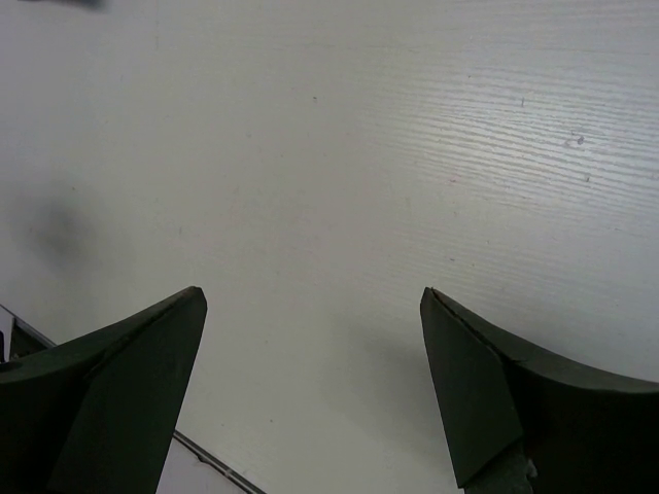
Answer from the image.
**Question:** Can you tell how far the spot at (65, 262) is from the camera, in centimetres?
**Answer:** Approximately 50.9 cm

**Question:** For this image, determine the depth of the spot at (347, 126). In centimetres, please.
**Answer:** Approximately 30.4 cm

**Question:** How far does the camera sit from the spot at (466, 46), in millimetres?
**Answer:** Approximately 259 mm

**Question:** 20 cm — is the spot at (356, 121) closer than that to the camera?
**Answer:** Nope

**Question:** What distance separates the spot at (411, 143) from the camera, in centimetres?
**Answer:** Approximately 28.0 cm

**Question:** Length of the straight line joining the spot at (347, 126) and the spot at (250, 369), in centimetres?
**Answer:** Approximately 22.5 cm

